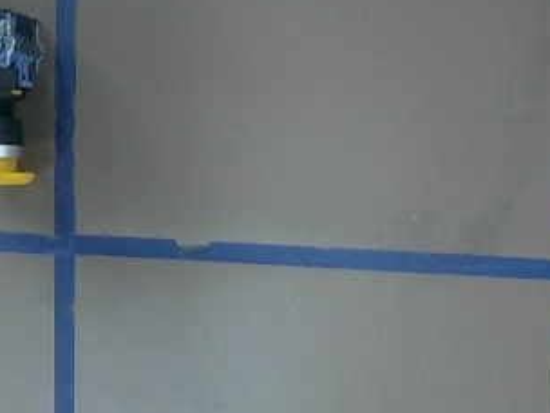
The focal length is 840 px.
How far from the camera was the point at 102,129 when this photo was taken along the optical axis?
0.404 metres

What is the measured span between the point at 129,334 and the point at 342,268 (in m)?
0.108

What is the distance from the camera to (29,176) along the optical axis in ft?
1.296

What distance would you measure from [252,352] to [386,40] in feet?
0.519

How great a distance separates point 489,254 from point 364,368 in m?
0.080

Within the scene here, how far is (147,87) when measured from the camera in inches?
15.64

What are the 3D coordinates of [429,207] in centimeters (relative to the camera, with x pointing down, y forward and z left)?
(0.0, 38.0, -7.1)

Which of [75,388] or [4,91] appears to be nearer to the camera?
[4,91]

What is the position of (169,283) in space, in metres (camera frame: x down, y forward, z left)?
(0.036, 0.406, 0.049)

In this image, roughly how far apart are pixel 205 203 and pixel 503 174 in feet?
0.455

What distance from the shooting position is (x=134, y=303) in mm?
411

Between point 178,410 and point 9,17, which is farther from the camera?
point 178,410

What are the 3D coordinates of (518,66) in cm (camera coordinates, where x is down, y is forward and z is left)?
(-6.3, 36.5, -10.8)

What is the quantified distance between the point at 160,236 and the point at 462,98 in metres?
0.155

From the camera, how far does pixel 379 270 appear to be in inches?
15.26

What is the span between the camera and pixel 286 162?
38.9 cm

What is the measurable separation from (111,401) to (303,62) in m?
0.187

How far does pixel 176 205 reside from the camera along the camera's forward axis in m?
0.401

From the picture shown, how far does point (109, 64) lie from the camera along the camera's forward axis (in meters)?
0.399

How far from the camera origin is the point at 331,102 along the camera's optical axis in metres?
0.382
